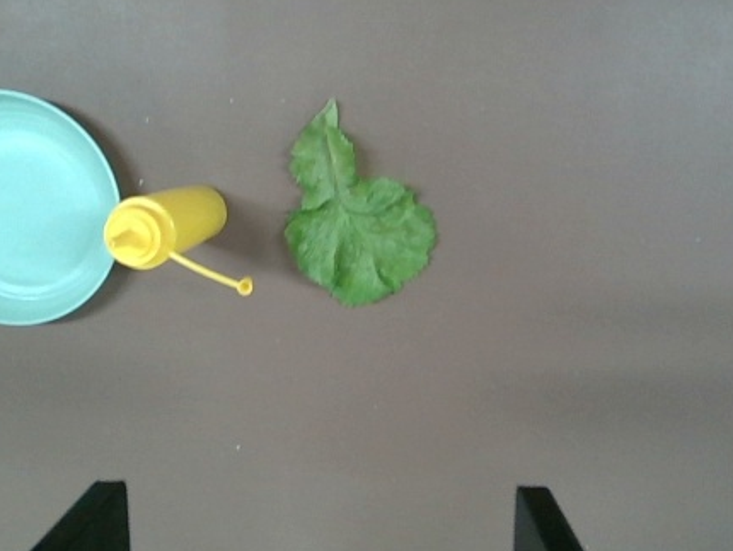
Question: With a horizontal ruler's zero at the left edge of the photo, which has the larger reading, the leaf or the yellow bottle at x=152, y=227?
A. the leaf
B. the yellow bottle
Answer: A. the leaf

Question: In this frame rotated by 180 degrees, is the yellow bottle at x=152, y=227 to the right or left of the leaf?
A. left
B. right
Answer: B. right

